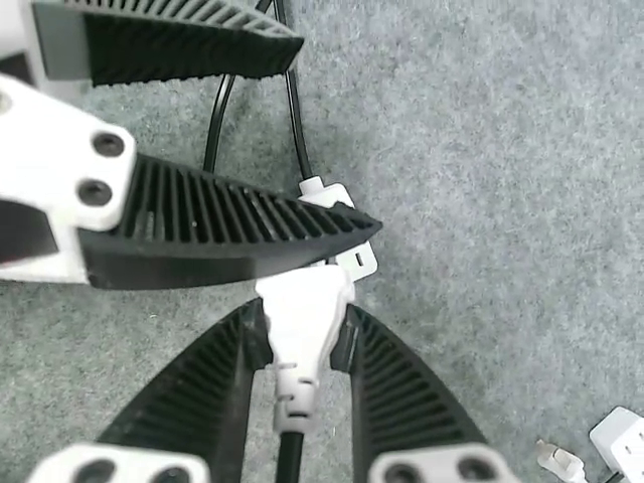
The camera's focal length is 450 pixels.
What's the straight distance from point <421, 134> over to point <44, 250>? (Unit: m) around 0.209 m
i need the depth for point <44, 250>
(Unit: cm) around 9.0 cm
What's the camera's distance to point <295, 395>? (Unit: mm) around 113 mm
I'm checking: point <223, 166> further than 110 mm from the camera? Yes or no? yes
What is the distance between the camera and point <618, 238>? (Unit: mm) around 287 mm
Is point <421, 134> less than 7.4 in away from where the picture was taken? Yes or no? no
